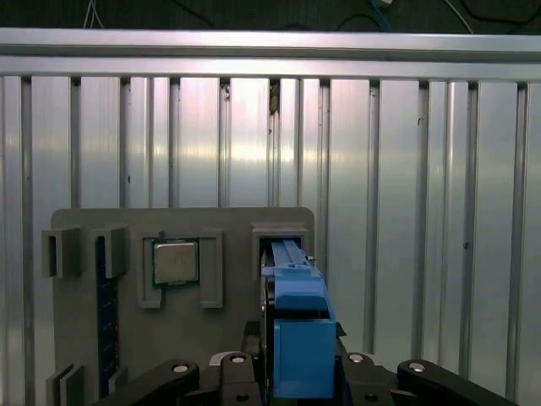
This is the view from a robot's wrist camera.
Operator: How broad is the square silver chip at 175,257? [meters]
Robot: 0.032 m
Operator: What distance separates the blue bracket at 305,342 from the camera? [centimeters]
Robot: 11.4 cm
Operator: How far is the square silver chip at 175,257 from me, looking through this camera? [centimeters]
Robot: 25.3 cm
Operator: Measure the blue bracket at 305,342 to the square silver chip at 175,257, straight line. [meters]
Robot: 0.162 m
